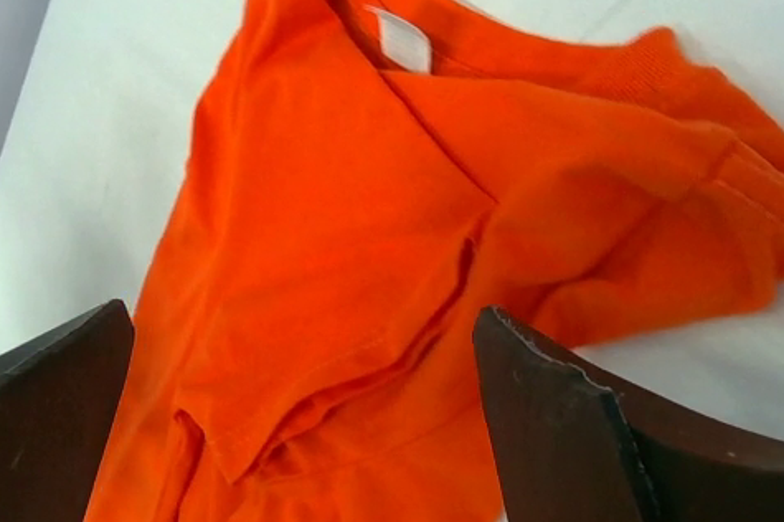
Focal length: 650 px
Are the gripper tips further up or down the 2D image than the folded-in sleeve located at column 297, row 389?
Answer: Up.
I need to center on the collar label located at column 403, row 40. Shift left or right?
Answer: right
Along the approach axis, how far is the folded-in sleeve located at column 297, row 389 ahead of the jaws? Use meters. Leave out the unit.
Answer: 0.029
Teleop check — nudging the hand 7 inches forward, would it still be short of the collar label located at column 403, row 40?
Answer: No.
